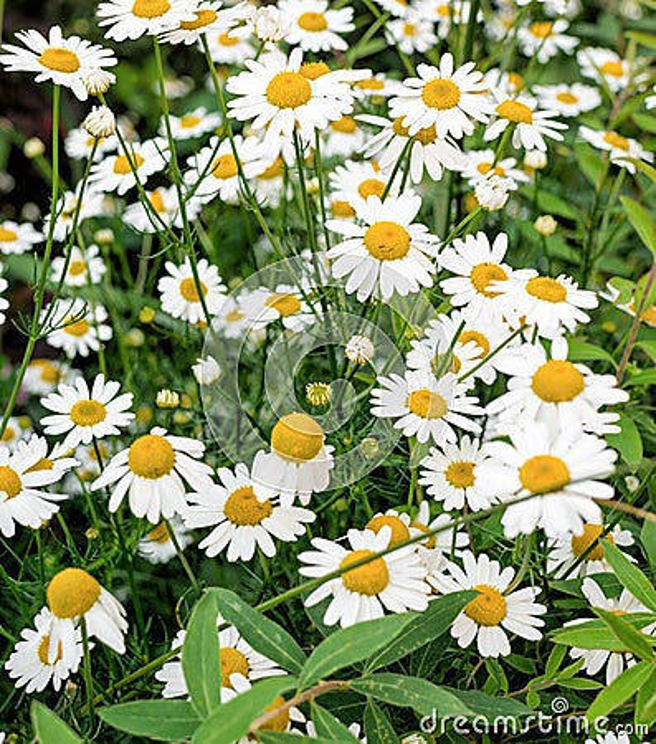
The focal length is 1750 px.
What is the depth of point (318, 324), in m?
0.373
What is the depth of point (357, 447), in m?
0.345
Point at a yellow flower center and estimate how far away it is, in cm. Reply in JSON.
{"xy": [557, 382], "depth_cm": 30.1}
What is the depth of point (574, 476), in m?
0.286
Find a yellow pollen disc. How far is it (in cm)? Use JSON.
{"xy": [71, 592], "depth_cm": 30.3}
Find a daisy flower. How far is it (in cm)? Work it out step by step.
Location: (547, 480)
Opposite edges: (478, 475), (612, 486)
Apparent size = √((612 − 478)² + (486 − 475)²) = 134 px
Actual size ≈ 2.2 cm
Distance from the camera = focal length × actual size / apparent size = 1750 × 2.2 / 134 = 28.7 cm
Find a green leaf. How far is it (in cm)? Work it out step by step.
Location: (202, 657)
Opposite edges: (204, 596), (204, 716)
Apparent size = 716 − 596 = 120 px
Actual size ≈ 1.9 cm
Distance from the camera = focal length × actual size / apparent size = 1750 × 1.9 / 120 = 27.7 cm
